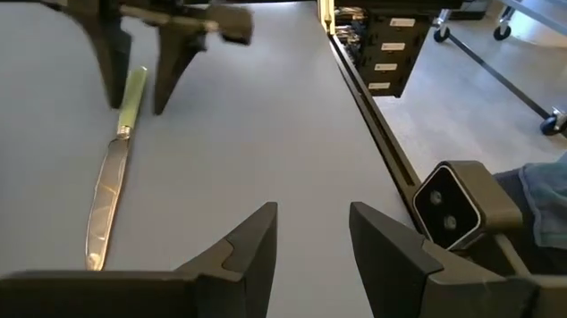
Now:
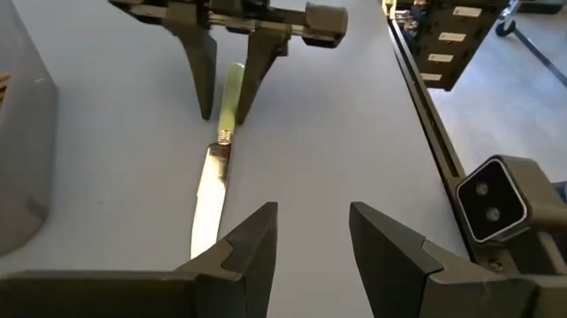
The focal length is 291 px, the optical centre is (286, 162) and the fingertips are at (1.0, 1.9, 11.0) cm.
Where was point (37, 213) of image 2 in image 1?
out of view
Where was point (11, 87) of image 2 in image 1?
out of view
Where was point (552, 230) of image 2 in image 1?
[507, 233]
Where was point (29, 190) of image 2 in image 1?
out of view
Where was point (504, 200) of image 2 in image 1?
[458, 207]
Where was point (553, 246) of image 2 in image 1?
[511, 248]
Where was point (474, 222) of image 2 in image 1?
[433, 232]
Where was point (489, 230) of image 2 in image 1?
[450, 239]
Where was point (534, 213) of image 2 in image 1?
[487, 218]
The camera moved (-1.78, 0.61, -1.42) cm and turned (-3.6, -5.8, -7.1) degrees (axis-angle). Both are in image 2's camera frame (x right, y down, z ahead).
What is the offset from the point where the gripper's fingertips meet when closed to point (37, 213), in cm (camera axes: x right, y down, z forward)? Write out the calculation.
In image 1: out of view, so can't triangulate
Depth by eye ≈ 18.0 cm
Right of the camera ≈ -15.6 cm
Down from the camera ≈ 3.2 cm
Offset = (right, down, depth) - fingertips = (-15.6, 3.2, 18.0) - (1.0, 1.9, 11.0) = (-16.6, 1.3, 7.0) cm
Would the fingertips close on that exact spot? no
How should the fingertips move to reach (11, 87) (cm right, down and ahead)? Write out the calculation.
In image 1: out of view, so can't triangulate
Depth by eye ≈ 18.1 cm
Right of the camera ≈ -17.3 cm
Down from the camera ≈ -4.8 cm
Offset = (right, down, depth) - fingertips = (-17.3, -4.8, 18.1) - (1.0, 1.9, 11.0) = (-18.3, -6.7, 7.1) cm
Would the fingertips close on that exact spot? no
